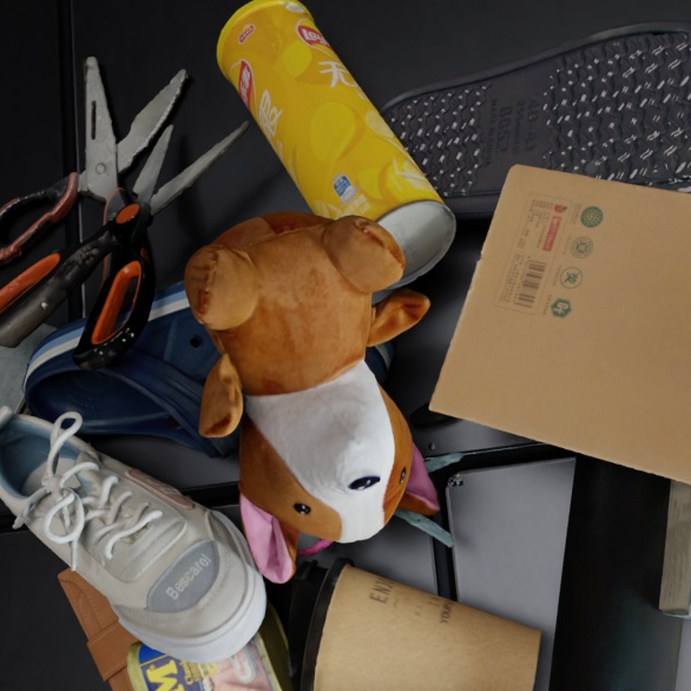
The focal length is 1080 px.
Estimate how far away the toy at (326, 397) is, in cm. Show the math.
Opposite edges: (247, 219), (286, 582)
True span across the view ~ 19.7 cm
Span in the image = sqrt((286 - 247)**2 + (582 - 219)**2) = 365 px
Distance = focal length * true span / span in the image = 1080 * 19.7 / 365 = 58.3 cm
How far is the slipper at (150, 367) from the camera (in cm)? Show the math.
Opposite edges: (30, 358), (219, 358)
True span across the view ~ 11.9 cm
Span in the image = 219 - 30 = 189 px
Distance = focal length * true span / span in the image = 1080 * 11.9 / 189 = 68.0 cm
